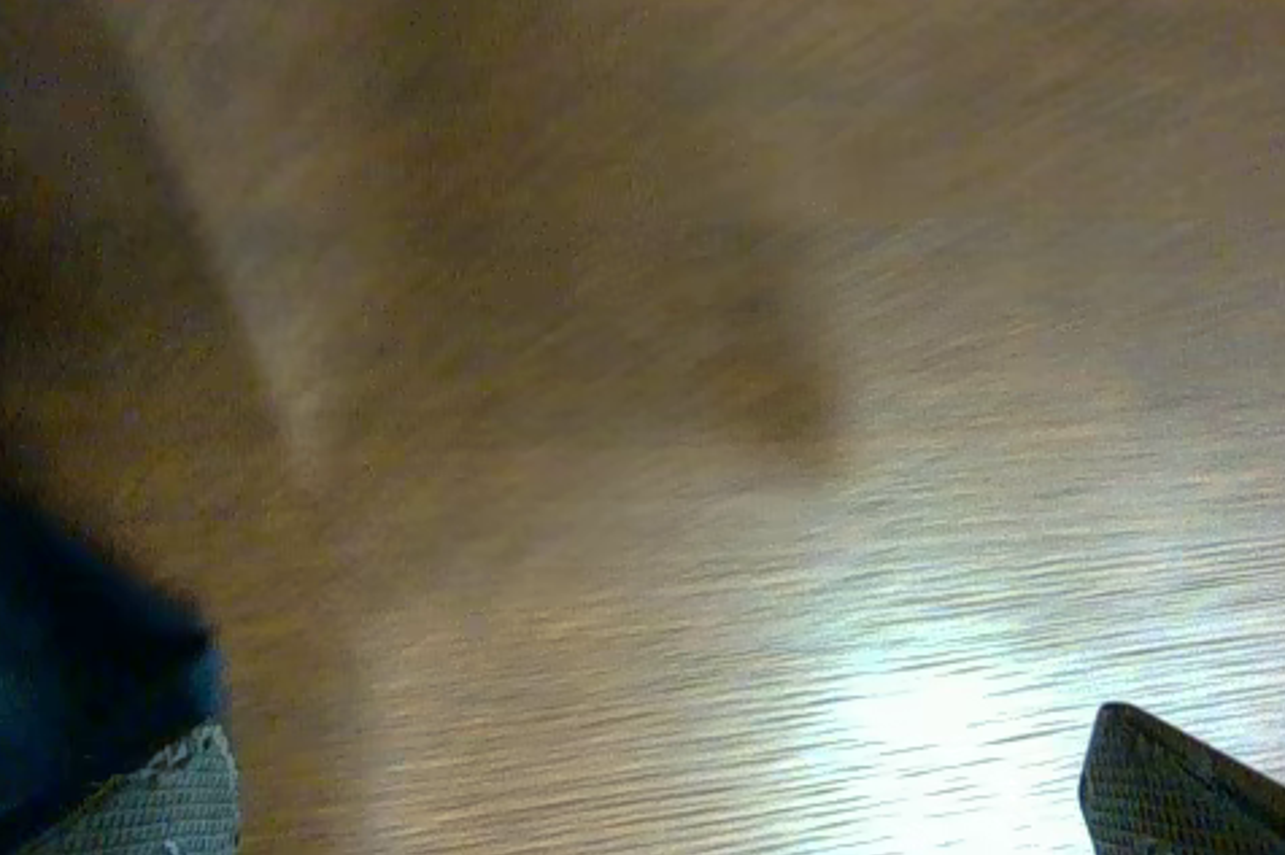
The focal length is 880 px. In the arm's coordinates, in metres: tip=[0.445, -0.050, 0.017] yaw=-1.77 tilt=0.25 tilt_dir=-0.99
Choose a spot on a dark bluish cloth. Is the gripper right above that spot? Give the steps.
Dark bluish cloth: at (6, 672)
Spot straight below the gripper: (623, 626)
Gap right in the image ≈ -0.077 m
Gap up in the image ≈ 0.002 m
Image right, in the arm's axes = (cos(yaw), sin(yaw)) = (cos(-1.77), sin(-1.77)) = (-0.198, -0.980)
Image up, in the arm's axes = (-sin(yaw), cos(yaw)) = (0.980, -0.198)
Move = gap right × image right + gap up × image up = -0.077 × (-0.198, -0.980) + 0.002 × (0.980, -0.198) = (0.017, 0.075) m
Goal = tip + move = (0.445, -0.050) + (0.017, 0.075) = (0.462, 0.025) m
Length of the move = √(0.017² + 0.075²) = 0.077 m
Lined up (within 0.02 m)? 0.077 ≥ 0.02, so no
